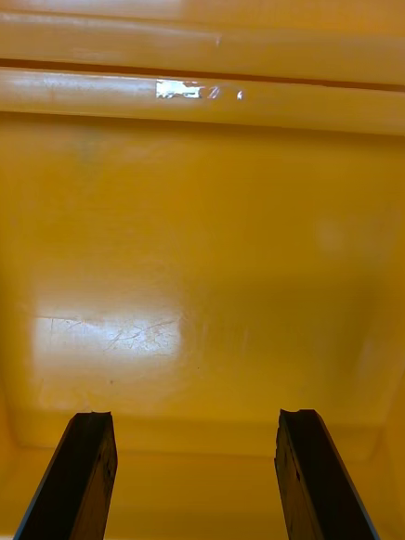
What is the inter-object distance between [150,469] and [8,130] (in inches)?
10.54

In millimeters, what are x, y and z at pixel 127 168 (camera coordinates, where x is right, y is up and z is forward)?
(-42, 57, 203)

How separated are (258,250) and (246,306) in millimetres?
41

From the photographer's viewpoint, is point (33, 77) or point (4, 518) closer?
point (33, 77)

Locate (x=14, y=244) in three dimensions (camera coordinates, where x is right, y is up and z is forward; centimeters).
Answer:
(-11.7, 1.6, 22.5)

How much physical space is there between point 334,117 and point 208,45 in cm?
5.2

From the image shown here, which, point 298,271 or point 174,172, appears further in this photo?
point 298,271

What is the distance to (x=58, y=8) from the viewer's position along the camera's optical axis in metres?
0.167

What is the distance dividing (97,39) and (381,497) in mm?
353

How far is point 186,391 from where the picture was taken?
0.279m

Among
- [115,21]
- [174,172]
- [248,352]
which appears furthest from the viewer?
[248,352]

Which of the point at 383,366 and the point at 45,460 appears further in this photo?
the point at 45,460

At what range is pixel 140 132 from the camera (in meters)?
0.194

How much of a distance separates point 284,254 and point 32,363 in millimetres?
196

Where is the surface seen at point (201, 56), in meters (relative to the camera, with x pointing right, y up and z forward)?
(0.000, 0.074, 0.122)

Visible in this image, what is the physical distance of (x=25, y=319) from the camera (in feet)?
0.821

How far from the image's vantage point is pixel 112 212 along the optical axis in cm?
21.5

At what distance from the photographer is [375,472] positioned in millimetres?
304

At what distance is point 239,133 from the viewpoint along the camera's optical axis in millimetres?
194

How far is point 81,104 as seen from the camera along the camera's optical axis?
13.0cm

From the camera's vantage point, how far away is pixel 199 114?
132 millimetres

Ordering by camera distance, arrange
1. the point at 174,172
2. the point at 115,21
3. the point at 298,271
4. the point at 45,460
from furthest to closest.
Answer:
1. the point at 45,460
2. the point at 298,271
3. the point at 174,172
4. the point at 115,21

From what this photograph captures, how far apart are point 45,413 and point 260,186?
241 mm
